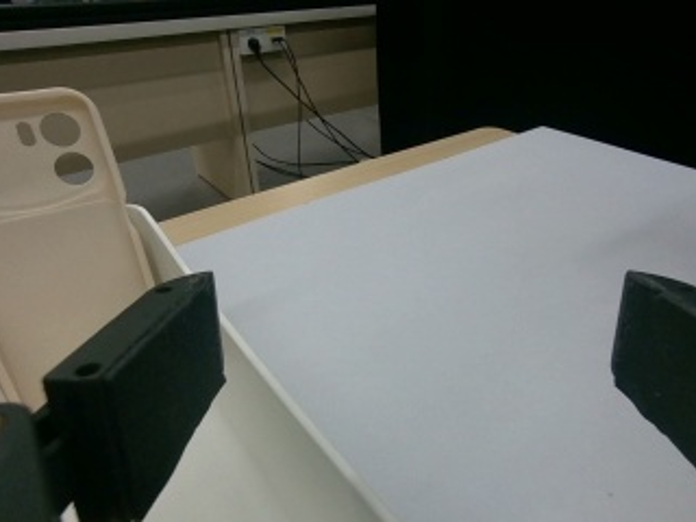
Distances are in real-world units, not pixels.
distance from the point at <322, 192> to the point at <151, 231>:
12.6 in
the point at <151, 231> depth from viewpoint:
10.2 in
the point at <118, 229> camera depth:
10.7 in
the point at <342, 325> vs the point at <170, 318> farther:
the point at <342, 325>
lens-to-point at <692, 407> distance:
2.7 in
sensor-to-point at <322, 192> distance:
22.2 in
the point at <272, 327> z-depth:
13.3 in
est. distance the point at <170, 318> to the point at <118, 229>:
8.6 in
